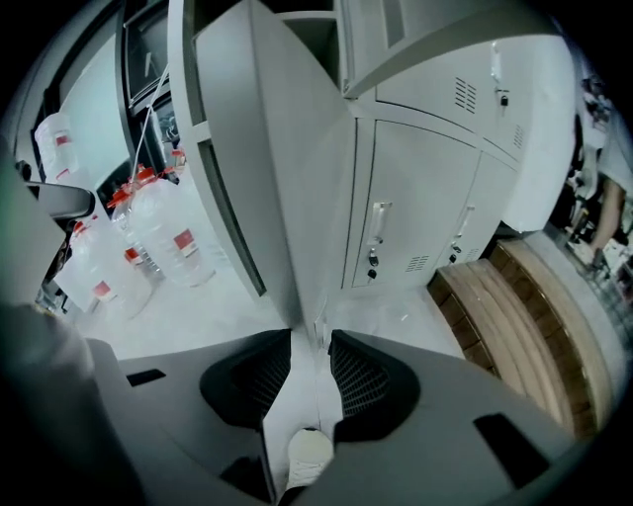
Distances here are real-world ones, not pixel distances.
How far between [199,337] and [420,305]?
2.509 feet

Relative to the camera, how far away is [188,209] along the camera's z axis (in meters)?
0.389

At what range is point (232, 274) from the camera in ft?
1.916

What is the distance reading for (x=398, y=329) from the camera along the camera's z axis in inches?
15.10

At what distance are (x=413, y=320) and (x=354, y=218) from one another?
374 millimetres

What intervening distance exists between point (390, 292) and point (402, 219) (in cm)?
27.7

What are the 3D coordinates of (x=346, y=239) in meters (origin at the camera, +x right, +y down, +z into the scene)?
(0.073, -0.038, 0.327)

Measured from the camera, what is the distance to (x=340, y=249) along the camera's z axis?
344mm

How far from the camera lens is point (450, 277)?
0.384m

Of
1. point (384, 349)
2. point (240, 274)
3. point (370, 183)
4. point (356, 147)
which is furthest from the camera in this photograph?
point (240, 274)

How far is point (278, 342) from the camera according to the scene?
9.1 centimetres

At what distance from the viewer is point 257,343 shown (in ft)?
0.253

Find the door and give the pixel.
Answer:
(277,168)

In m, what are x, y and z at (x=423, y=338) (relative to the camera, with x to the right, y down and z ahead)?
(0.326, 0.242, 0.351)

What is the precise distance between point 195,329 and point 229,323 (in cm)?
14.9

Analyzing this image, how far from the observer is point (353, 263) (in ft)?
1.234

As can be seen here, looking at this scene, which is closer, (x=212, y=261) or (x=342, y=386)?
(x=342, y=386)

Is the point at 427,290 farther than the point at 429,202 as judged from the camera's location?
Yes
